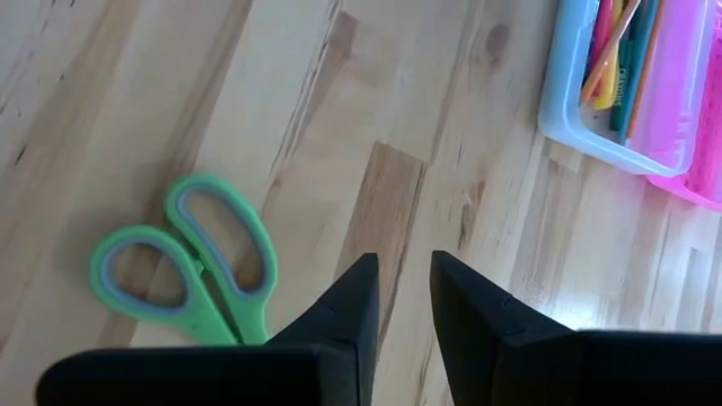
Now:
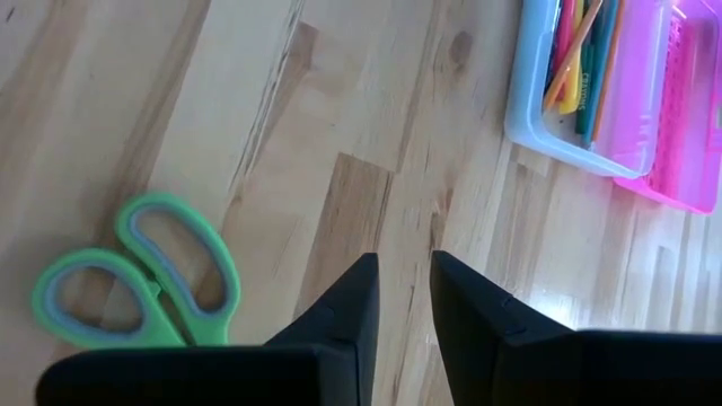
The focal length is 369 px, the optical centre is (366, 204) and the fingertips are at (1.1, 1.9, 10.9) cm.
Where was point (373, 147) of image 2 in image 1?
[408, 137]
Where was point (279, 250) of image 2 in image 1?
[315, 235]
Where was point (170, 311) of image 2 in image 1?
[212, 289]
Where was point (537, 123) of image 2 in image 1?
[573, 117]
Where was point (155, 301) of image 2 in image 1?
[198, 279]
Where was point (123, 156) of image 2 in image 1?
[172, 136]
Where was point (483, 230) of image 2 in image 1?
[513, 225]
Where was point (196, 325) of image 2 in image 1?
[236, 304]
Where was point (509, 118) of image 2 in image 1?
[543, 113]
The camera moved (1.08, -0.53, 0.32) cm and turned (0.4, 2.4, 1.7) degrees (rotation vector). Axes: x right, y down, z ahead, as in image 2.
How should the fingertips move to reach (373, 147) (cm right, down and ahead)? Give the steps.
In image 1: (408, 137)
Lens distortion: small
Corrected for the turn = (408, 137) rotated by (-0.4, -2.4, -1.7) degrees = (390, 139)
Parallax in x = 390 - 373 = 17 px
Pixels from centre = 390 - 366 = 24 px
Depth = (focal length × move right - pixels from centre × move ahead) / parallax = (369 × 1.08 - 24 × 0.32) / 17 = (398.52 - 7.68) / 17 = 390.84 / 17 = 23.0 cm
Right of the camera = (x - centre x) × depth / focal length = (373 - 366) × 23.0 / 369 = 0.4 cm
Down from the camera = (y - centre y) × depth / focal length = (147 - 204) × 23.0 / 369 = -3.6 cm
From the fingertips = (right, down, depth) - fingertips = (0.4, -3.6, 23.0) - (1.1, 1.9, 10.9) = (-0.7, -5.5, 12.1) cm
Would closing now pinch that exact spot? no
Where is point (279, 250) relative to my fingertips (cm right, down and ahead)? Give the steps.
In image 1: (315, 235)
Lens distortion: small
Corrected for the turn = (315, 235) rotated by (-0.4, -2.4, -1.7) degrees = (300, 240)
Parallax in x = 300 - 279 = 21 px
Pixels from centre = 300 - 366 = -66 px
Depth = (focal length × move right - pixels from centre × move ahead) / parallax = (369 × 1.08 - (-66) × 0.32) / 21 = (398.52 - (-21.12)) / 21 = 419.64 / 21 = 20.0 cm
Right of the camera = (x - centre x) × depth / focal length = (279 - 366) × 20.0 / 369 = -4.7 cm
Down from the camera = (y - centre y) × depth / focal length = (250 - 204) × 20.0 / 369 = 2.5 cm
From the fingertips = (right, down, depth) - fingertips = (-4.7, 2.5, 20.0) - (1.1, 1.9, 10.9) = (-5.8, 0.6, 9.1) cm
Would closing now pinch that exact spot? no
